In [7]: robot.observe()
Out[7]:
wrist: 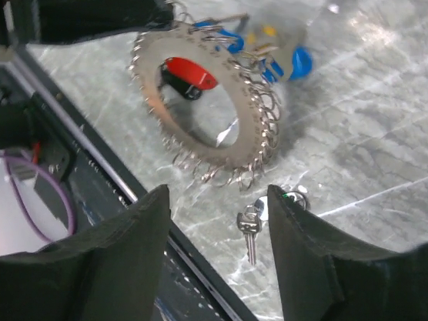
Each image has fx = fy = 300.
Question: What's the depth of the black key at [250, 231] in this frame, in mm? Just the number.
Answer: 286

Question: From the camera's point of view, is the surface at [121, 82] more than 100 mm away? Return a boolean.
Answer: True

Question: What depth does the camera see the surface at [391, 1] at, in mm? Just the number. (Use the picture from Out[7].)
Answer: 197

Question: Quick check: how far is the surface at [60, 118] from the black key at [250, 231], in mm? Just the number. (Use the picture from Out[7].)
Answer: 300

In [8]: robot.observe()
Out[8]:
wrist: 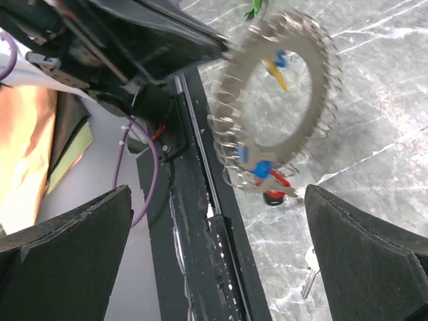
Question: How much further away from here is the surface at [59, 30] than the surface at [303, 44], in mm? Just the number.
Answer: 78

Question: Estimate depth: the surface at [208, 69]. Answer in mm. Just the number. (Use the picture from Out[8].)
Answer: 511

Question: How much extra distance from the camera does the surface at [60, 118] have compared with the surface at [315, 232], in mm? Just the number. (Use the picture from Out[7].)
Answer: 329

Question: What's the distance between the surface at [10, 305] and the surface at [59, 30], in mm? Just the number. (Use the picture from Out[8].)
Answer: 296

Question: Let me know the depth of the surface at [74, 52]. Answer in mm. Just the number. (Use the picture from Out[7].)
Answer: 375

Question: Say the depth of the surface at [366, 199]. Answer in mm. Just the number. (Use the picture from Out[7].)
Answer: 229

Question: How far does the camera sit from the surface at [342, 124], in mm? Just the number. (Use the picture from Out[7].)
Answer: 228

